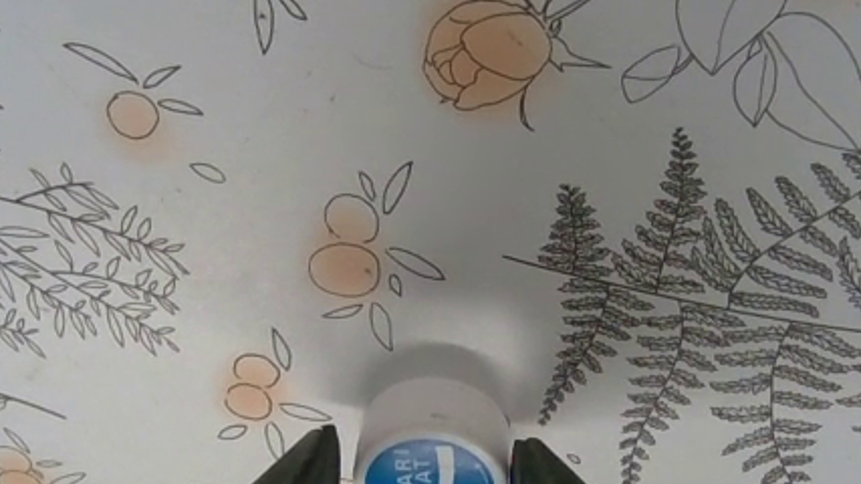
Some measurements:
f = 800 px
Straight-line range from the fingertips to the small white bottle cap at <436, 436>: 15 millimetres.
